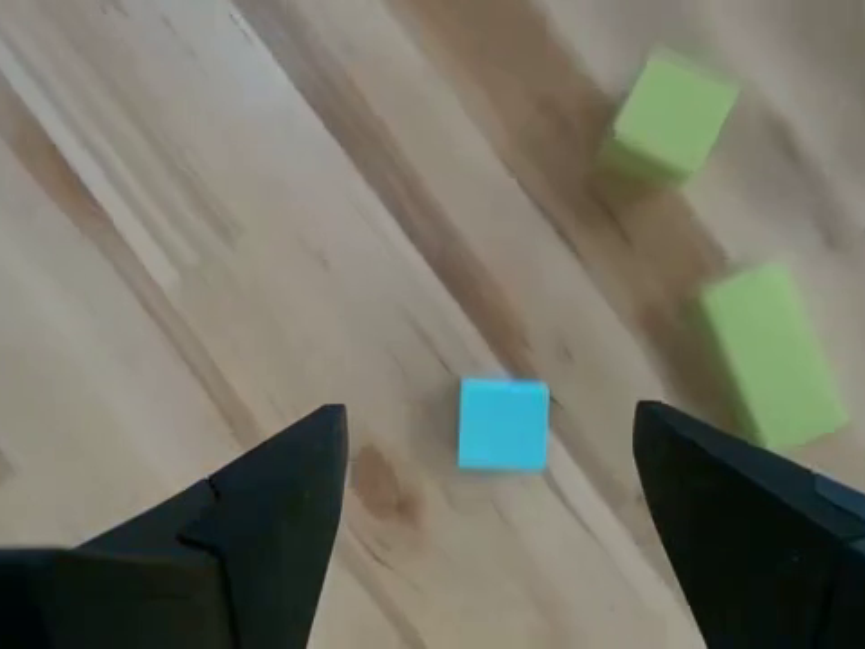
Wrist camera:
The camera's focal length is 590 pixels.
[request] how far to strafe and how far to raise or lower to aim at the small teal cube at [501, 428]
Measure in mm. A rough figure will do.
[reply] 10 mm right, 49 mm down.
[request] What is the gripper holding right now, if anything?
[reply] The gripper doesn't appear to be holding anything.
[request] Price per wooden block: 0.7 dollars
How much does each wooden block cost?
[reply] Each wooden block costs 0.7 dollars.
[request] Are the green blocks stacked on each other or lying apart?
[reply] The green blocks are lying apart on the wooden surface.
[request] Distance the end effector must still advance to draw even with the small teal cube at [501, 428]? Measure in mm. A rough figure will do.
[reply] 84 mm.
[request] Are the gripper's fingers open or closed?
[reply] The gripper's fingers are open.
